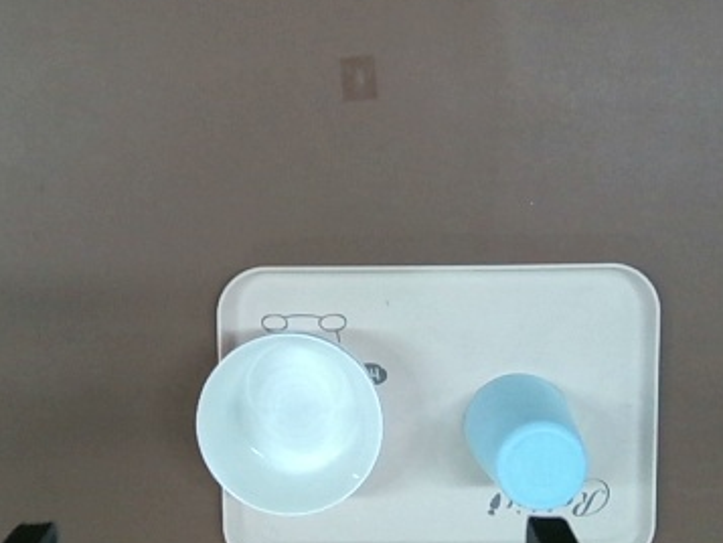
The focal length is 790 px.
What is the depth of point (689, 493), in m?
0.56
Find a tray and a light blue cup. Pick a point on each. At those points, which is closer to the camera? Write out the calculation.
Tray: pixel (432, 331), depth ≈ 55.2 cm
Light blue cup: pixel (523, 432), depth ≈ 47.1 cm
Depths: 47.1 < 55.2
Closer to the camera: light blue cup
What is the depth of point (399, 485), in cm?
56.2
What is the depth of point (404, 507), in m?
0.56
